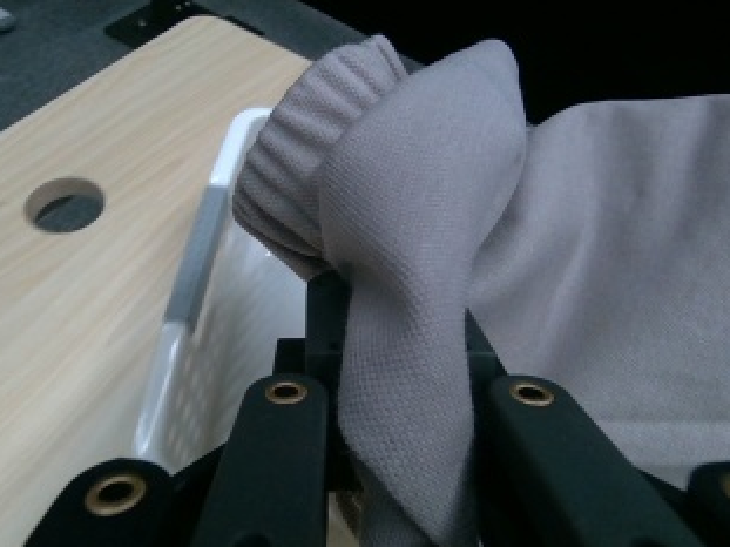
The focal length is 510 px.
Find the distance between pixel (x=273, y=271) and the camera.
Roughly 32.9 centimetres.

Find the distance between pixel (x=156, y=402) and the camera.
Roughly 18.9 centimetres.

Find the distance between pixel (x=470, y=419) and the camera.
Roughly 7.9 centimetres.

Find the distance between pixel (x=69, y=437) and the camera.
Roughly 24.9 centimetres.

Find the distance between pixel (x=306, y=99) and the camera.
Roughly 12.3 centimetres.

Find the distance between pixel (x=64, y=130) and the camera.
Roughly 36.3 centimetres.

